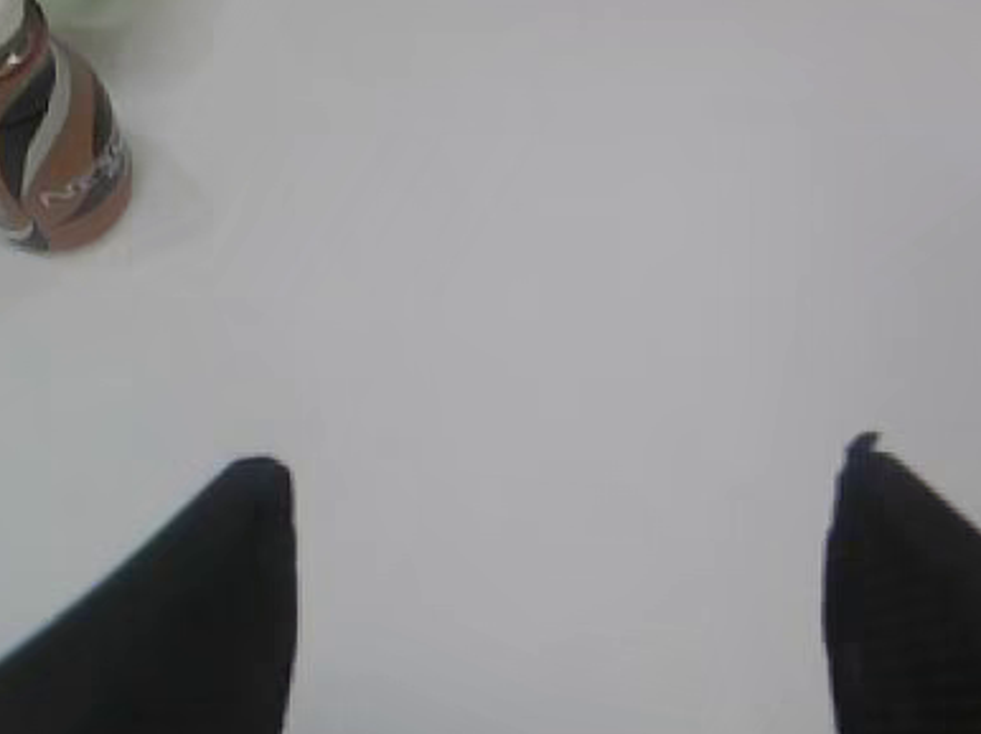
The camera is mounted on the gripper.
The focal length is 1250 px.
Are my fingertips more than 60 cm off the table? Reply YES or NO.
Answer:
NO
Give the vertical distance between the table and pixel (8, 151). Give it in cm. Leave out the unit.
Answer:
9.6
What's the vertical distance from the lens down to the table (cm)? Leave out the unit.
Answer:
49.5
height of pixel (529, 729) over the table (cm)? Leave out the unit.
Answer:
0.0
